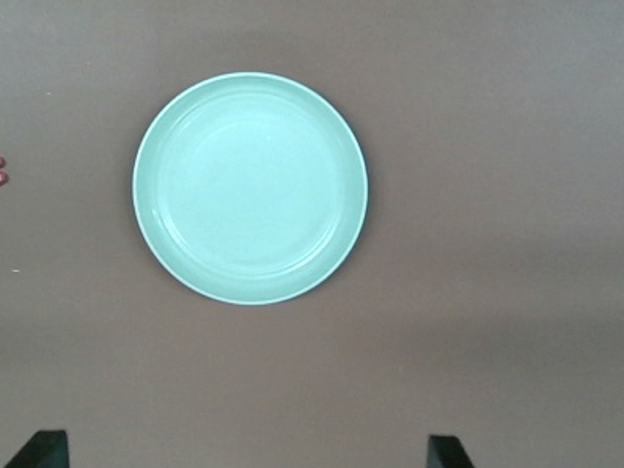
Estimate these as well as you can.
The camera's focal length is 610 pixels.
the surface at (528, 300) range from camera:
56 centimetres
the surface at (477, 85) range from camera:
53 centimetres
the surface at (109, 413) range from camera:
58 centimetres
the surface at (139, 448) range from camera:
59 centimetres
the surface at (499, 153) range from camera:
54 centimetres
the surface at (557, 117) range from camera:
53 centimetres
